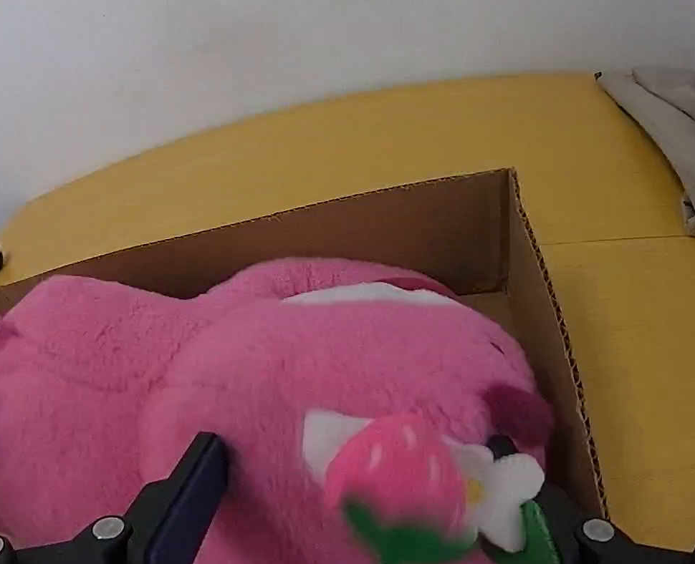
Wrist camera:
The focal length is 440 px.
Question: Is pixel (x=431, y=246) located more distant from the camera compared to pixel (x=135, y=185)? Return JSON.
Answer: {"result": false}

Question: Please verify whether the lens is less than 10 centimeters from pixel (x=423, y=238). Return JSON.
Answer: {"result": false}

Question: Can you measure pixel (x=639, y=435) to pixel (x=107, y=495)? Use cm. Return JSON.
Answer: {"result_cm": 24.1}

